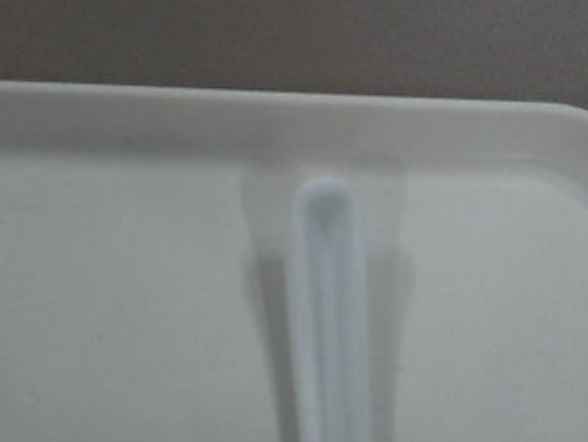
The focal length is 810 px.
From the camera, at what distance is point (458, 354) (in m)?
0.170

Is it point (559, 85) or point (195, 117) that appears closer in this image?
point (195, 117)

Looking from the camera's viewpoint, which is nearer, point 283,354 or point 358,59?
point 283,354

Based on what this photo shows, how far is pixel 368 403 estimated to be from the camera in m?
0.164

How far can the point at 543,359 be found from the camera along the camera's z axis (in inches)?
6.76

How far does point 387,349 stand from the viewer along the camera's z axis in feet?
0.551

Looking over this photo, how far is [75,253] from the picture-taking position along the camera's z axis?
16.5 centimetres

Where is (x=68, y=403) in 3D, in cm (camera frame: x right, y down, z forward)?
(-4.4, 3.5, 15.7)

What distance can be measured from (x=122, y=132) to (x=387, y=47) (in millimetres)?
65

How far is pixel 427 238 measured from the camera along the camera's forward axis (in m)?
0.176

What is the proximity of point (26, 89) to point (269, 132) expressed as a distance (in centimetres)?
5.0

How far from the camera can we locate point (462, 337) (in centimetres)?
17.1

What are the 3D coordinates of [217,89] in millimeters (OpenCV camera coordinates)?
(-17, -29, 180)

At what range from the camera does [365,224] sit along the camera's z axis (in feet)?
0.573

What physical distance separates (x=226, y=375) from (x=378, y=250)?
0.137 ft

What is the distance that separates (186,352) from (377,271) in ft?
0.143

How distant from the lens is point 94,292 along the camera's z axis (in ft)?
0.536

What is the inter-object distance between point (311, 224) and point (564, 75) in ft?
0.246

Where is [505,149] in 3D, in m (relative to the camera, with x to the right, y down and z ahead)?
(0.048, -0.016, 0.181)
